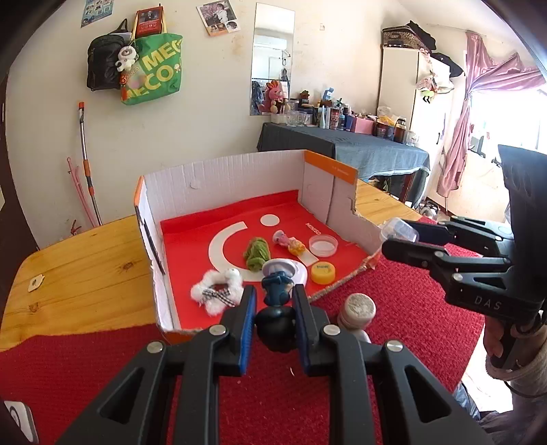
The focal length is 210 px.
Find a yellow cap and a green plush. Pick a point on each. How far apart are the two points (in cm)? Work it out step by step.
Yellow cap: pixel (323, 273), depth ≈ 23.8 cm
Green plush: pixel (257, 253), depth ≈ 24.9 cm
Gap across the image ≈ 8.0 cm
Depth gap = 24.9 − 23.8 = 1.1 cm
Straight-line distance = √(gap across the image² + depth gap²) = √(8.0² + 1.1²) = 8.1 cm
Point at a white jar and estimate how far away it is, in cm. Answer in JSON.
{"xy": [357, 310], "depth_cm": 18.4}
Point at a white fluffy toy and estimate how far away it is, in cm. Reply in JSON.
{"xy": [217, 291], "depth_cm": 20.7}
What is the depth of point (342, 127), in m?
1.301
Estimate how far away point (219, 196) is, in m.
0.327
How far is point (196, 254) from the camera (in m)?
0.281
